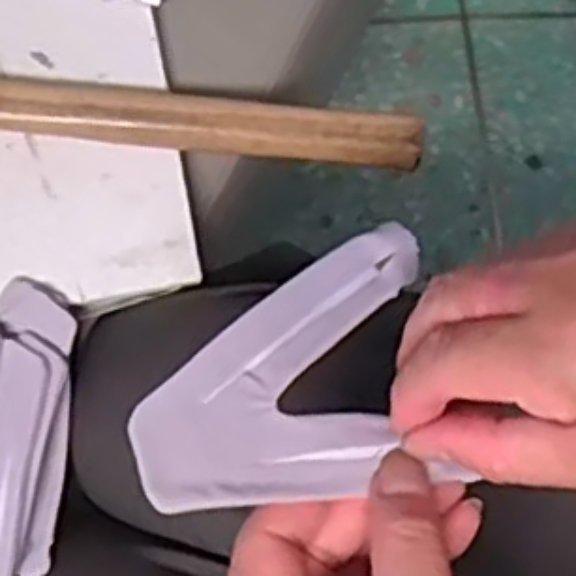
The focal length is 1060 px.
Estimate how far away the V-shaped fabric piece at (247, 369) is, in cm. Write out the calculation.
Opposite edges: (138, 478), (418, 263)
Real size ~ 10.7 cm
Size in the image = sqrt((418 - 138)**2 + (478 - 263)**2) = 353 px
Depth = focal length * real size / size in the image = 1060 * 10.7 / 353 = 32.1 cm
